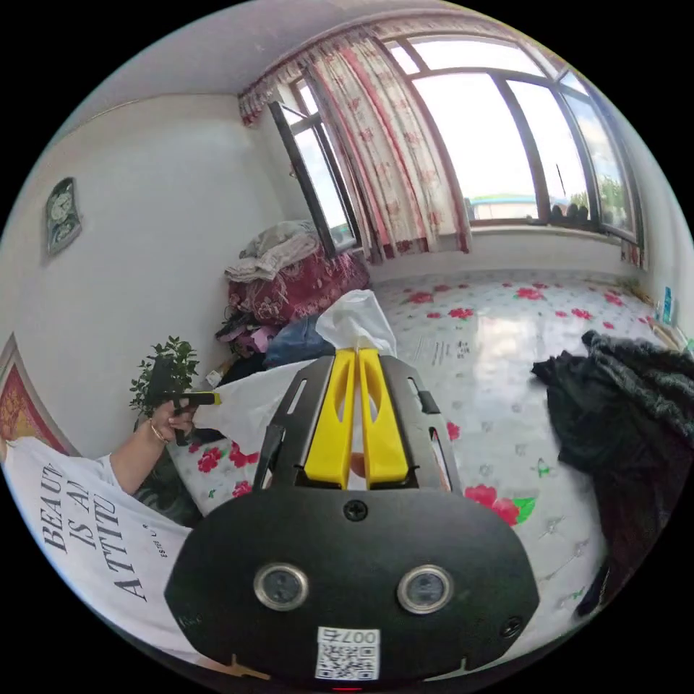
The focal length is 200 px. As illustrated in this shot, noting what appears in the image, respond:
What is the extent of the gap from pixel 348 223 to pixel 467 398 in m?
2.389

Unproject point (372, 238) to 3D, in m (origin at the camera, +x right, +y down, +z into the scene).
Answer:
(0.313, -1.261, 2.019)

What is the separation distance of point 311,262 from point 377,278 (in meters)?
0.910

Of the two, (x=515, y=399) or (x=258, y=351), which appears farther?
(x=258, y=351)

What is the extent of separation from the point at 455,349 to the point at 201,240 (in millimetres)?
2236

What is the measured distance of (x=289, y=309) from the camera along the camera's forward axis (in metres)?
1.546

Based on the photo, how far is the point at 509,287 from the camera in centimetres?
145.4

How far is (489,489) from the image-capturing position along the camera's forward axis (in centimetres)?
44.3

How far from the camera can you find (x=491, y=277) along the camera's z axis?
5.652ft

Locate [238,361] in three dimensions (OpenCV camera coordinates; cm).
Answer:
(-91.2, 6.1, 161.5)

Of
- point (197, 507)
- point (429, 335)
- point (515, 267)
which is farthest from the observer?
point (515, 267)

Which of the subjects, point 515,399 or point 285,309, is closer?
point 515,399

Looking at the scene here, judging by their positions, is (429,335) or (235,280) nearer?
(429,335)

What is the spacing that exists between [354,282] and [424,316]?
102.2 cm

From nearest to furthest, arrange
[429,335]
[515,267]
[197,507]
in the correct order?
1. [197,507]
2. [429,335]
3. [515,267]

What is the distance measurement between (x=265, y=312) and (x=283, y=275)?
1.129 ft

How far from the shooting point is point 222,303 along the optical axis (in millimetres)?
1699

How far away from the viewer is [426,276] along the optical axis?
205.4 cm

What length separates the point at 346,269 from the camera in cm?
213.5

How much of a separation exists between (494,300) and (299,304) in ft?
5.312

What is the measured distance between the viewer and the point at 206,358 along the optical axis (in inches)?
63.85

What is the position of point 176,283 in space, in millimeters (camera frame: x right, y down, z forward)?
(-1436, -598, 1322)

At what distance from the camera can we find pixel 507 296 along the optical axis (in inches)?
52.89
